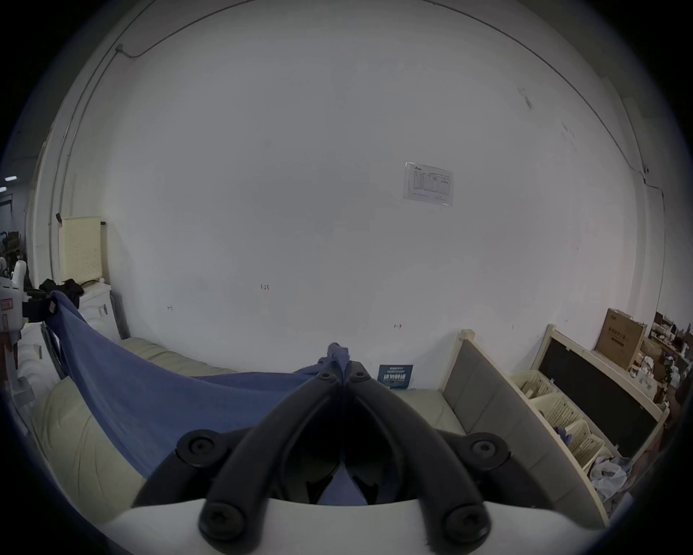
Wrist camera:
| excess range of the surface at 248,351 relative to the surface at 416,404 | 0.13 metres. |
| depth of the surface at 368,258 | 0.85 metres. |
| the surface at 393,197 depth (from camera) | 0.80 metres. |
| the surface at 368,258 to the surface at 248,351 straight line | 0.77 metres. |
| line length the surface at 334,215 to the surface at 370,244 | 0.19 metres. |
| the surface at 370,244 distance from lens | 0.84 metres. |
